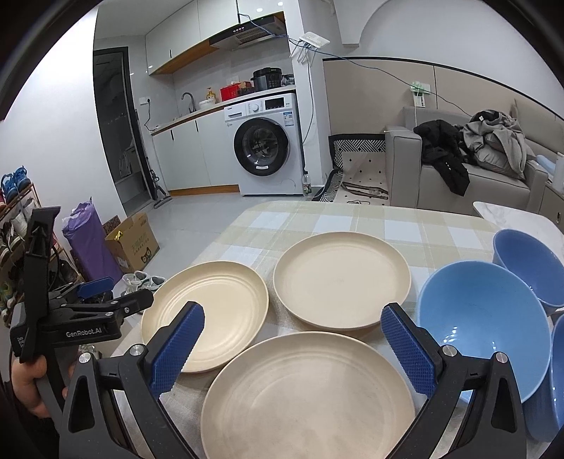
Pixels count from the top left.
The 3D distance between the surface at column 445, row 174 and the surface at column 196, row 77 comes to 2.957 m.
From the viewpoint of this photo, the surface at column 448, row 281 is 0.192 m away.
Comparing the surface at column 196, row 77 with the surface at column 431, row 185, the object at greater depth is the surface at column 196, row 77.
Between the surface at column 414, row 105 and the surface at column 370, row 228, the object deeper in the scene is the surface at column 414, row 105.
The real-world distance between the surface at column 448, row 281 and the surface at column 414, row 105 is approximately 2.147 m.
